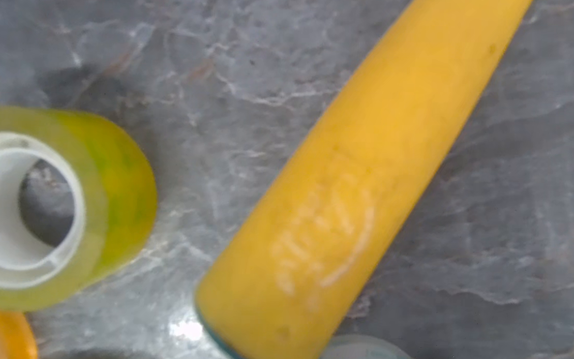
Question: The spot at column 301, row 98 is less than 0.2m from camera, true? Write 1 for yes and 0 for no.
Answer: 1

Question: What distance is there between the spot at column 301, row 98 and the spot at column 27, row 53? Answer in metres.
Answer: Roughly 0.074m.

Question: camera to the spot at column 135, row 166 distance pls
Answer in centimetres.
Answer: Roughly 9.6cm.

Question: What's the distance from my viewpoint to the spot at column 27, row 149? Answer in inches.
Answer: Roughly 3.7in.

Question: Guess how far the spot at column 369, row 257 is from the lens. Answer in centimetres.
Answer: Roughly 5.8cm.

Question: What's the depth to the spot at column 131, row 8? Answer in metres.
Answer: Roughly 0.100m.

